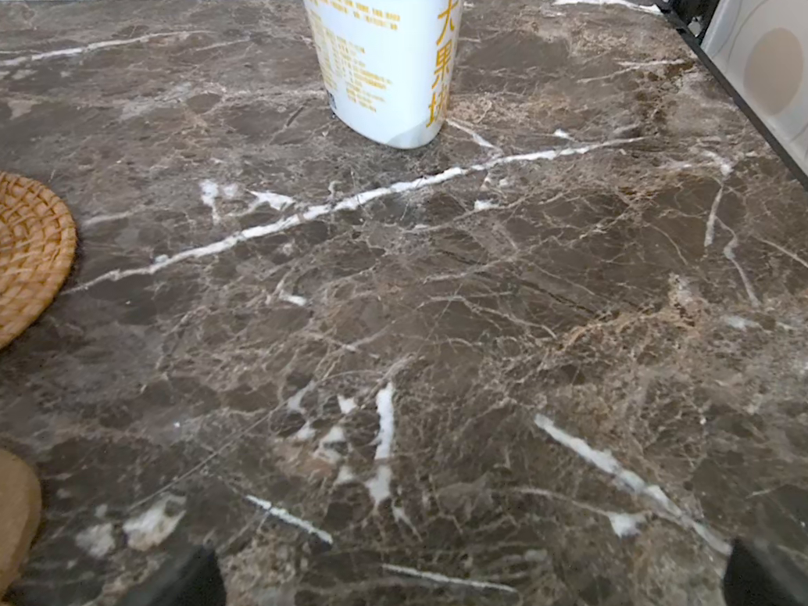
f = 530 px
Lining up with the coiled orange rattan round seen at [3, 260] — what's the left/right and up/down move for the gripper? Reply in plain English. The offset is 18.2 cm to the left and 0.1 cm up.
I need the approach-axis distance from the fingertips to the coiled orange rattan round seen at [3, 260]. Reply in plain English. The coiled orange rattan round seen at [3, 260] is 11.8 cm ahead.
